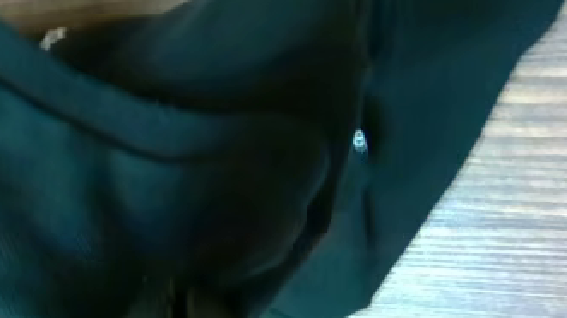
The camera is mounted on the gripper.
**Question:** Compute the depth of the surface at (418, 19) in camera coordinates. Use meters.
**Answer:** About 0.227 meters.

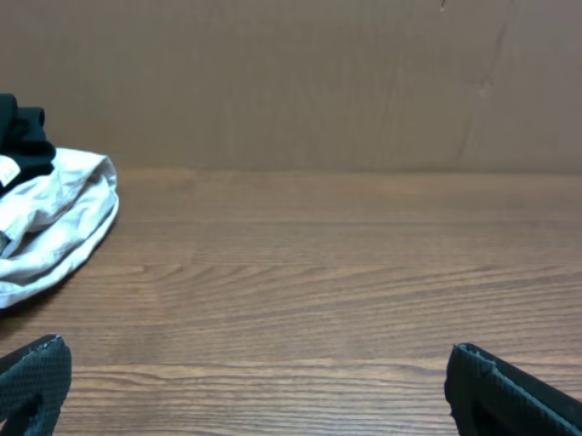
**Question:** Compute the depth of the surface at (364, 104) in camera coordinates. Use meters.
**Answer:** About 0.587 meters.

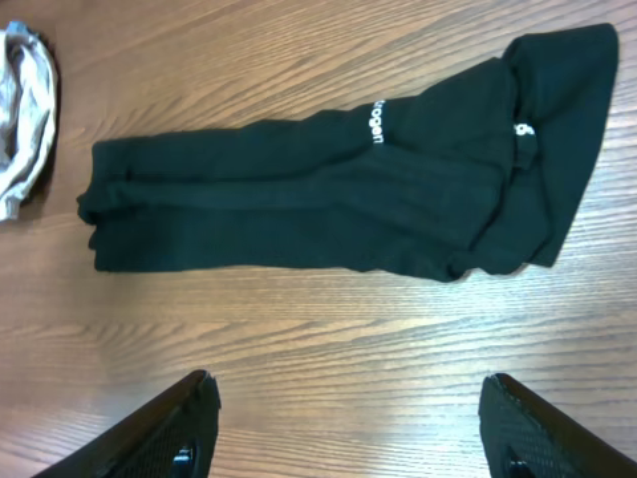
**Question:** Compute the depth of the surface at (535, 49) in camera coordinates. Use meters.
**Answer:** About 0.328 meters.

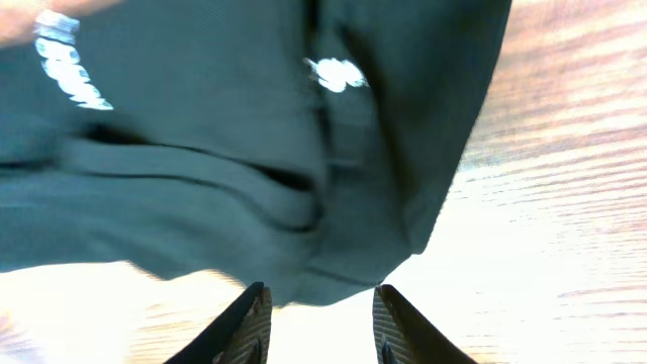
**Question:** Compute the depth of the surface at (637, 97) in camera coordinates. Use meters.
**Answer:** About 0.129 meters.

